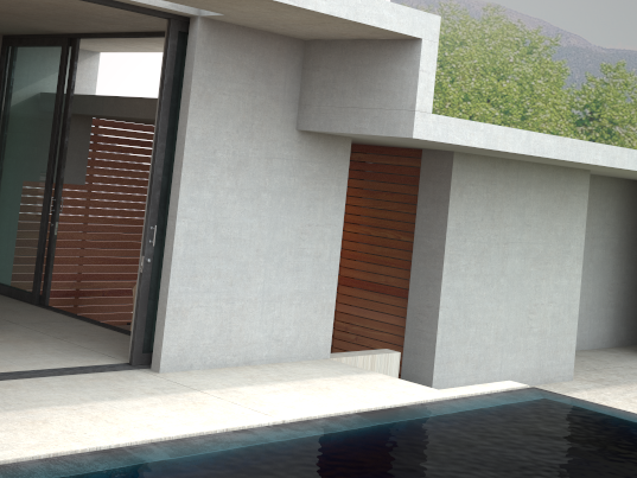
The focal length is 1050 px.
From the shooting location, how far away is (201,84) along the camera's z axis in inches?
378

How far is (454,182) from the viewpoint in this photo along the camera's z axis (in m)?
12.7

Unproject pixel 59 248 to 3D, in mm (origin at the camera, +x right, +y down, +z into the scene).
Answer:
(-3661, 132, 14908)

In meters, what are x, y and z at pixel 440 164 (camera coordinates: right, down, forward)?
(1.48, -0.91, 12.73)

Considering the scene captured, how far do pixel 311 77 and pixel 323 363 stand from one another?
2.94 meters

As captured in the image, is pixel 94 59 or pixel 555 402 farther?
pixel 94 59

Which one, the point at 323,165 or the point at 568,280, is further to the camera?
the point at 568,280

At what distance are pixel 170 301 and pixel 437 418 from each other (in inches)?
101

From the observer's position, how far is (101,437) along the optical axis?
24.4 ft

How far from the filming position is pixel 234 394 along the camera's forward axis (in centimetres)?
921

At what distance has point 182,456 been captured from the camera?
7.24 m

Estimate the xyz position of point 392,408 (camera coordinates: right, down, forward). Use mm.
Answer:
(630, 1442, 9377)

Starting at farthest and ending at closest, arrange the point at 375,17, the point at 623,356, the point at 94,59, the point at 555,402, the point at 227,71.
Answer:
the point at 623,356 > the point at 94,59 > the point at 555,402 > the point at 227,71 > the point at 375,17

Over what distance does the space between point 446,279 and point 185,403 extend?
16.2 ft

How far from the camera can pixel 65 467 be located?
22.0 feet

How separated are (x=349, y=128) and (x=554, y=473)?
377cm

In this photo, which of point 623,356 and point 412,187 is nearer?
point 412,187

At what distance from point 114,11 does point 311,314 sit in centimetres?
373

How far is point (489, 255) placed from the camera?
43.9 ft

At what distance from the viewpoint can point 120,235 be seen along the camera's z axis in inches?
616

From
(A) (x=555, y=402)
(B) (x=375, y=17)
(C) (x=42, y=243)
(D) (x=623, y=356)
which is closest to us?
(B) (x=375, y=17)

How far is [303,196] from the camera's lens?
10.8 metres

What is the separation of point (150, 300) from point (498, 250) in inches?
212
